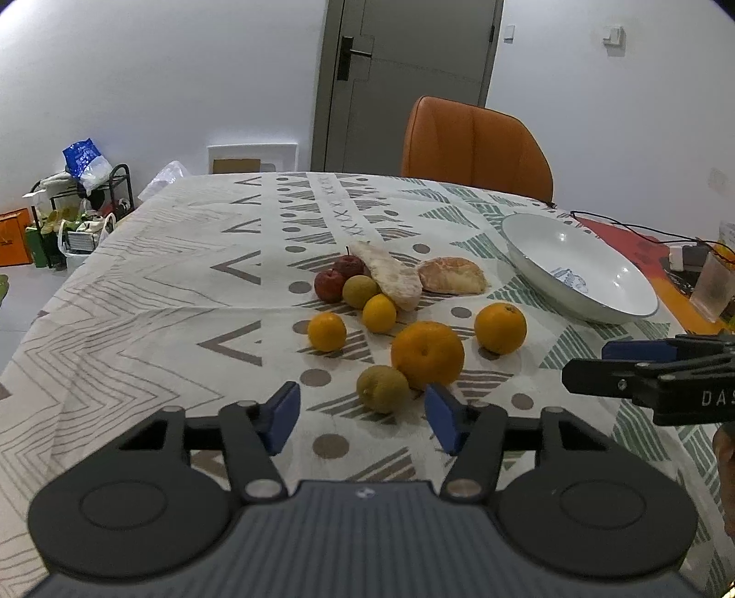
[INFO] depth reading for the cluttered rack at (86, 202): 127.3 cm
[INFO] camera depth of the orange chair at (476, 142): 80.7 cm
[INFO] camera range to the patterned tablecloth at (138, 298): 23.0 cm
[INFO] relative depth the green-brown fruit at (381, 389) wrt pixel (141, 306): -4.5 cm
